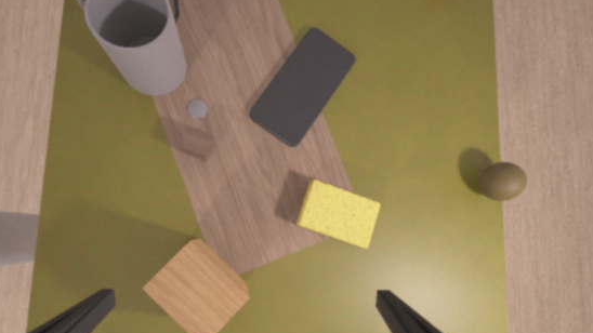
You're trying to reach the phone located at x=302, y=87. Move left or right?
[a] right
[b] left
a
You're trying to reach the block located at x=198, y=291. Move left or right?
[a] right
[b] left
b
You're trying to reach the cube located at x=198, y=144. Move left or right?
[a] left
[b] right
a
